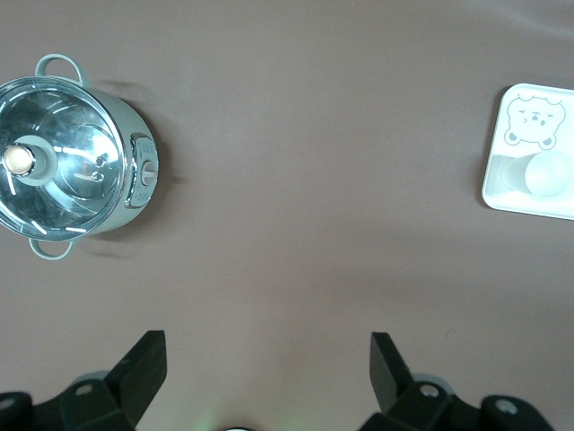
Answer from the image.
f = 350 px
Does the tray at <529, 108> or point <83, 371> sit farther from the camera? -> point <83, 371>
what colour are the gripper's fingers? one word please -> black
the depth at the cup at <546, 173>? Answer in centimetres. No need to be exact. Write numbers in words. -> fifty-seven centimetres
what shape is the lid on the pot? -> round, like a circle
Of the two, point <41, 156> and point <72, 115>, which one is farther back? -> point <72, 115>
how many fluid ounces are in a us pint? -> there are 16 us fluid ounces in a us pint.
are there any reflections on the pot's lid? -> yes, bright light reflections
